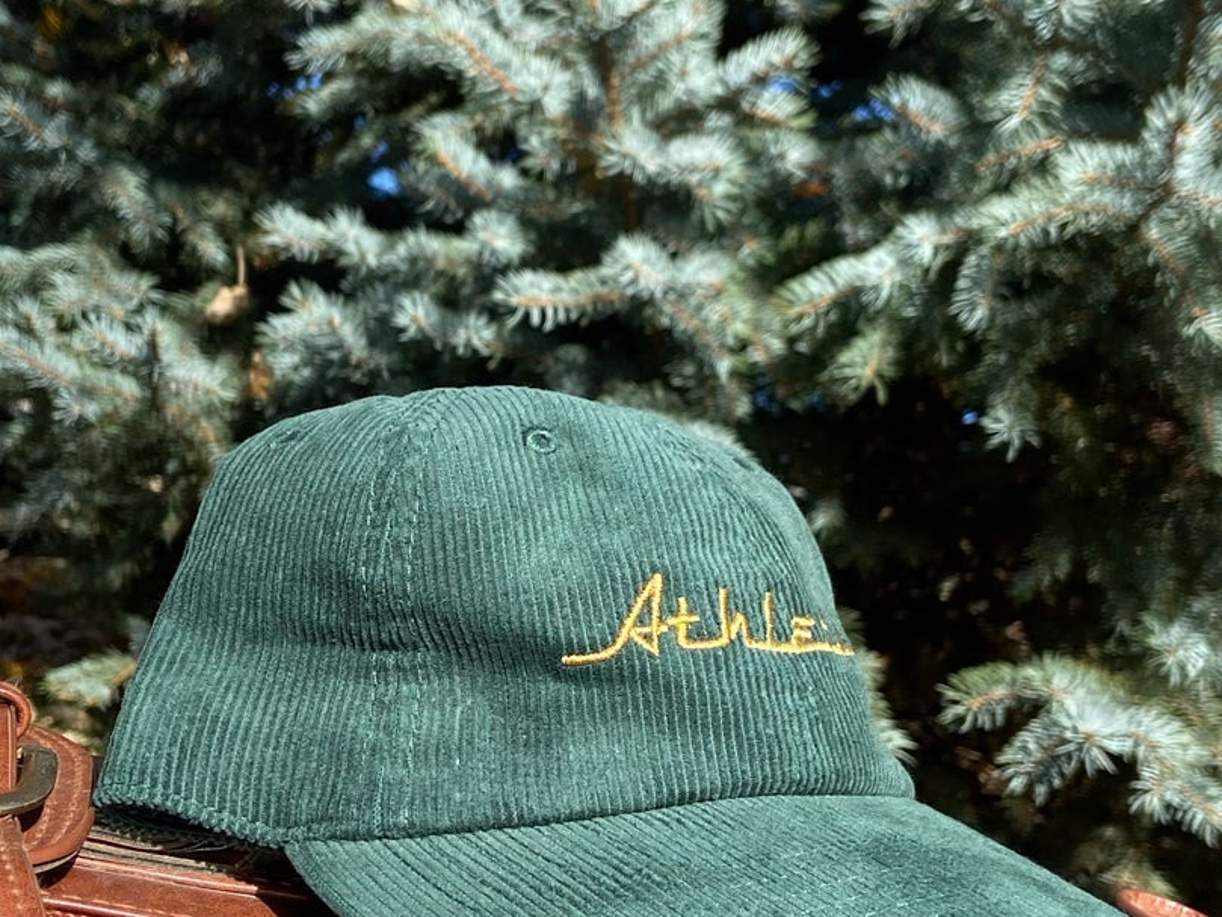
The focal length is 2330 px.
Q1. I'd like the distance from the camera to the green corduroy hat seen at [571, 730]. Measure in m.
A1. It's roughly 0.54 metres from the lens.

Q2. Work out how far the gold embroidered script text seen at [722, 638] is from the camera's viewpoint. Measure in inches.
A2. 22 inches from the camera.

